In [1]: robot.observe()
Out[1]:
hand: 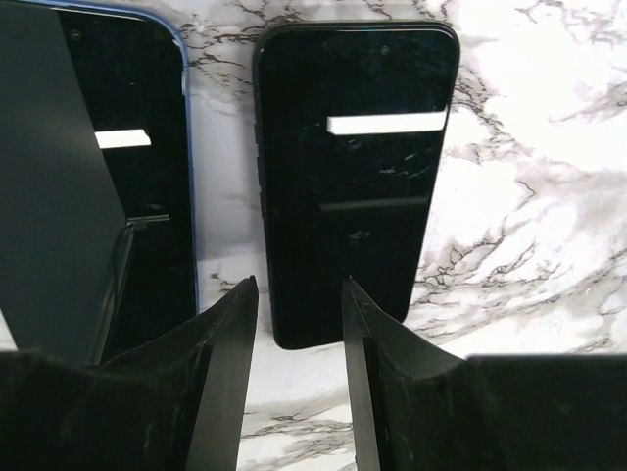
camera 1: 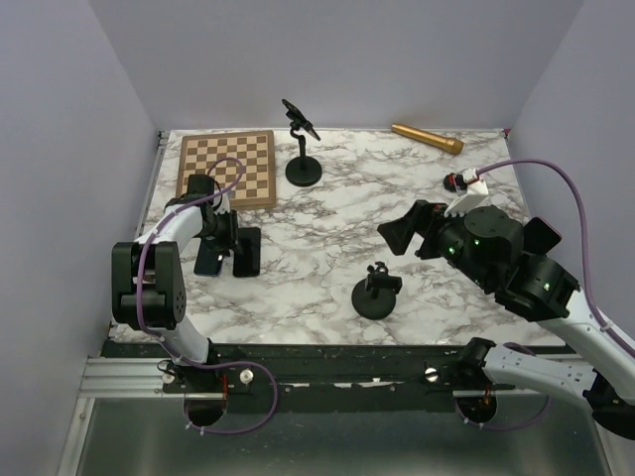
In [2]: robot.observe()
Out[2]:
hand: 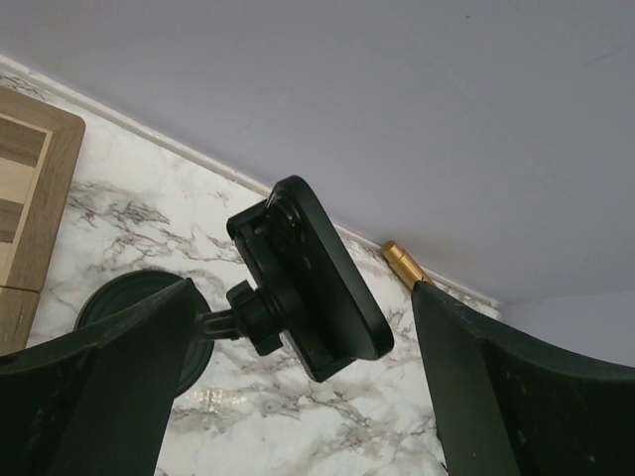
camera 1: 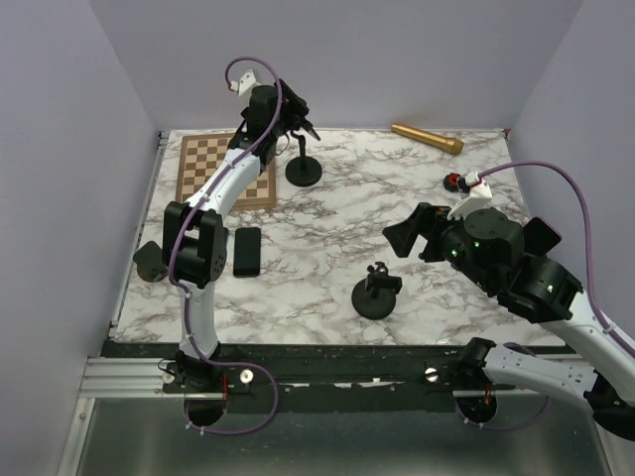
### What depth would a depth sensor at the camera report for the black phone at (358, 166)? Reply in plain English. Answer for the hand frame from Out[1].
Depth: 148 millimeters.

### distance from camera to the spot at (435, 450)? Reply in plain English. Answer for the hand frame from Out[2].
About 541 millimeters from the camera.

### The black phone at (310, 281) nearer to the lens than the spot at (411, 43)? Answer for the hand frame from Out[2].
yes

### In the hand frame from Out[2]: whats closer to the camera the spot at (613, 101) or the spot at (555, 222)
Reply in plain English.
The spot at (613, 101) is in front.

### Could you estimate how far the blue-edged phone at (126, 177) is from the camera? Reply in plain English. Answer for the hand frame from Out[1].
It's about 126 millimeters away.

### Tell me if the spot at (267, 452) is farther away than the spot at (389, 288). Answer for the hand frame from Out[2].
no

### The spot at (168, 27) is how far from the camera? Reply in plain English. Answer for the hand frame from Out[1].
106 millimeters or so.

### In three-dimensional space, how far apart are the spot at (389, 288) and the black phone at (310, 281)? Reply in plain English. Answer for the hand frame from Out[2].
About 423 millimeters apart.

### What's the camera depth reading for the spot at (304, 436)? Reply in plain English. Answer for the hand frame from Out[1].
Roughly 258 millimeters from the viewpoint.

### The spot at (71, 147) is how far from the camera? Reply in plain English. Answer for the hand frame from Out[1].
116 millimeters or so.

